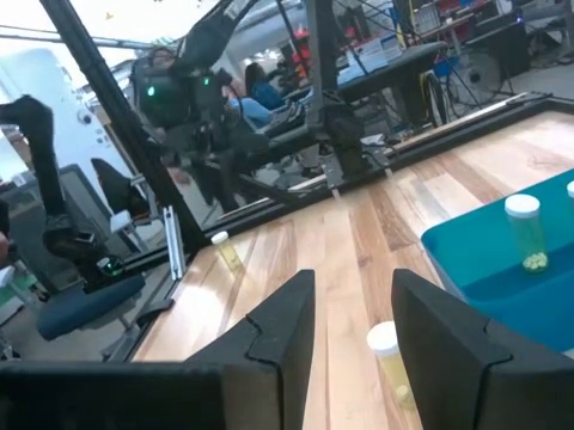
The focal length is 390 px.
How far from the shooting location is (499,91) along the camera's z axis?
10.917 feet

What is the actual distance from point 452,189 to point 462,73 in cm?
321.7

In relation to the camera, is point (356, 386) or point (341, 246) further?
point (341, 246)

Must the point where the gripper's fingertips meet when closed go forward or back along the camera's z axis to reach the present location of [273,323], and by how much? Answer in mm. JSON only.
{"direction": "back", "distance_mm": 35}

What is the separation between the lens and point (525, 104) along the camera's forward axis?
0.703 metres

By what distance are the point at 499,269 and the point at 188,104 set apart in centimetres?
49.4

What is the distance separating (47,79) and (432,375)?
13.347ft

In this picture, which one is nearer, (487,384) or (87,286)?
(487,384)

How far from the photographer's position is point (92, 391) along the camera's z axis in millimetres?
38

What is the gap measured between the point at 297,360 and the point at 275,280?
1.567 ft

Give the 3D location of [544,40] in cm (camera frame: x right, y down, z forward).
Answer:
(286.3, -195.0, 408.5)

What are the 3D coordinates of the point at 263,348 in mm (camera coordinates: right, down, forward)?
(-4, 22, 63)

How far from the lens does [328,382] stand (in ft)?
1.081

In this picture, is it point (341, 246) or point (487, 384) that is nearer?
point (487, 384)

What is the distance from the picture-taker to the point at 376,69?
1.222 metres

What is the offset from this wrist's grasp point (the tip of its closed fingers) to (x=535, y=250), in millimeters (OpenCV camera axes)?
(200, 12, 218)

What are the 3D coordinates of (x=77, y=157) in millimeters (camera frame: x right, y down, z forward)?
(-1828, -508, 3547)

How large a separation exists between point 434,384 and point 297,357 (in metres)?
0.028

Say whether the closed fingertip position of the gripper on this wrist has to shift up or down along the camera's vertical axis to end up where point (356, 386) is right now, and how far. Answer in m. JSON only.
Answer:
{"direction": "down", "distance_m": 0.121}

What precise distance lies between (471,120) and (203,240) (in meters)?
0.594

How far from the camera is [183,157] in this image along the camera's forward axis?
0.652 meters

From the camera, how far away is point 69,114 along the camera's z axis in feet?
11.511

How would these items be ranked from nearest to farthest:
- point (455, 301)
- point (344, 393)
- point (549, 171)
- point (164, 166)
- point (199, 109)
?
point (455, 301) < point (344, 393) < point (549, 171) < point (199, 109) < point (164, 166)

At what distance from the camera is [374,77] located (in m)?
1.188

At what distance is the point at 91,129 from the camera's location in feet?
11.824

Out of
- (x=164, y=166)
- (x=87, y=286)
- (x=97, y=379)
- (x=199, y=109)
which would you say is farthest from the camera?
(x=87, y=286)

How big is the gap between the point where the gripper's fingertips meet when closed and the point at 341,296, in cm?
34.0
